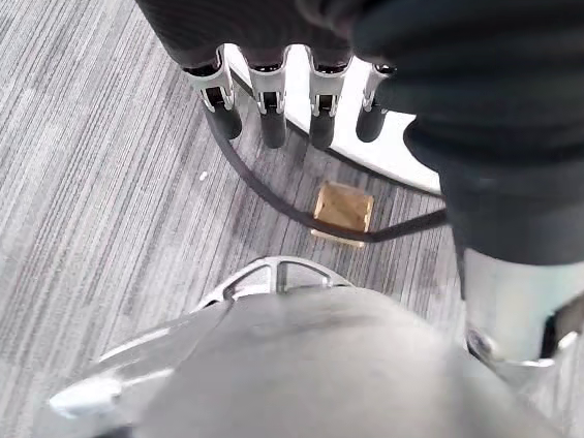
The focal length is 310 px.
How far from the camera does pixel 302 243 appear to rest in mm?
598

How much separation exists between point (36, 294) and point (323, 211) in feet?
1.682

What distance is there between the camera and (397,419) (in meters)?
0.096

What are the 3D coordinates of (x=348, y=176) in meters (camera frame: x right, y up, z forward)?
(0.114, 0.086, 0.623)

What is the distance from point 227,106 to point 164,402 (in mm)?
129

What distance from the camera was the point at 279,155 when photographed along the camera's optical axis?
2.030 feet

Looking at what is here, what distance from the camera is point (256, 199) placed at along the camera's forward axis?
1.976ft

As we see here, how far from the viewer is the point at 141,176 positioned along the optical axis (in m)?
0.592

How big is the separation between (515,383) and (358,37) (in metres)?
0.122

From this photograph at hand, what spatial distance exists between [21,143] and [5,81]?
0.415 feet

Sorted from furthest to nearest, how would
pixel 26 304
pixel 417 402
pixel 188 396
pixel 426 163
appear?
pixel 26 304 → pixel 188 396 → pixel 417 402 → pixel 426 163

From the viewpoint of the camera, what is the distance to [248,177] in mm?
599

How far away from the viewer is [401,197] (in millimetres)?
627

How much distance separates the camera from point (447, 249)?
2.041 ft

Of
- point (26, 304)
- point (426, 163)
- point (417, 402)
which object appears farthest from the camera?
point (26, 304)

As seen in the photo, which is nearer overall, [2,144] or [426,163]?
[426,163]

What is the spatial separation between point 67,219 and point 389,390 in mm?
632

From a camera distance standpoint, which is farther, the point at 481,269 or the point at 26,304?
the point at 26,304

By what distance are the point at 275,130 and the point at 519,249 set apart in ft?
0.427

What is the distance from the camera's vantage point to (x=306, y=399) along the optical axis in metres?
0.110

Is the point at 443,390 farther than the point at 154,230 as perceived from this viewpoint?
No

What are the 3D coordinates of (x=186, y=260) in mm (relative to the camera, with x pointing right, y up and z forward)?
(-189, -76, 576)

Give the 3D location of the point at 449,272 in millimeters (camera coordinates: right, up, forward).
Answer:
(316, -107, 615)
